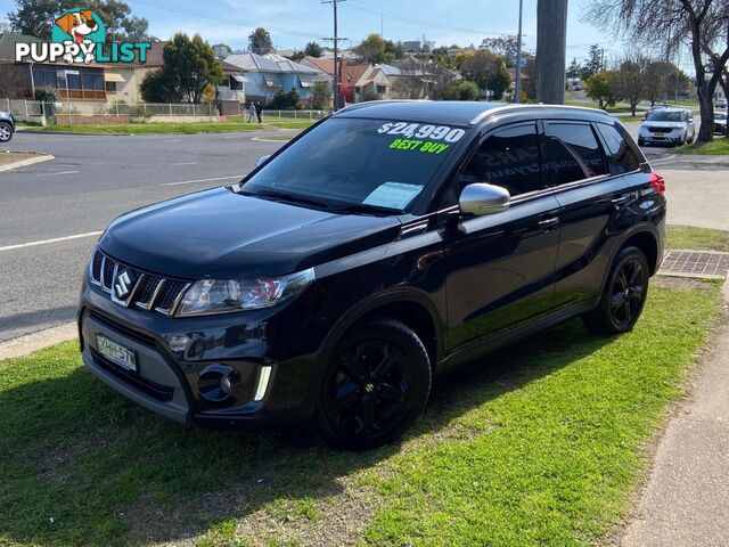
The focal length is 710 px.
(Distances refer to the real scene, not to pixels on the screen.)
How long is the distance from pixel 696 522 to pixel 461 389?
1651 mm

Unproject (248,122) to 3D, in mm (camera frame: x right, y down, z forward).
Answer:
(-8401, -10967, 51750)

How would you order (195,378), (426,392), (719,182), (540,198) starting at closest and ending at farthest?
(195,378), (426,392), (540,198), (719,182)

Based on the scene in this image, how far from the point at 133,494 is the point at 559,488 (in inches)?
77.1

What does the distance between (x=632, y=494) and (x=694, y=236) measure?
7.10m

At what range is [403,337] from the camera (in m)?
3.60

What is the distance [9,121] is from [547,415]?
85.0ft

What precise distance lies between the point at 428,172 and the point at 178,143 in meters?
26.8

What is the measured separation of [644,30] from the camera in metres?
30.1

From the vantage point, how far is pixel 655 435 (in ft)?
12.8

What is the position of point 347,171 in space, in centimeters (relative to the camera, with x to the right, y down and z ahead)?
(-10, -62, 436)

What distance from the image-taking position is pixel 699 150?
27266 mm

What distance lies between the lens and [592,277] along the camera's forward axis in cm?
508

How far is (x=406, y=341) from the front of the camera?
142 inches

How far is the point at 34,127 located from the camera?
39562 millimetres

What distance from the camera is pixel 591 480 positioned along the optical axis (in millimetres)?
3391

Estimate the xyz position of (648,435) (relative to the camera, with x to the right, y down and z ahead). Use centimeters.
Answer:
(155, 89, 388)

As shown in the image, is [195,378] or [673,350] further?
[673,350]

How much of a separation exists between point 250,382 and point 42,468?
1.18 metres

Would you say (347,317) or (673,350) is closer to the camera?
(347,317)

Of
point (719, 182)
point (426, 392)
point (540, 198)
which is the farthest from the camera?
point (719, 182)

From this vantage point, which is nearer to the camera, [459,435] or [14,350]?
[459,435]

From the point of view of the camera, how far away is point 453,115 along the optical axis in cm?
445
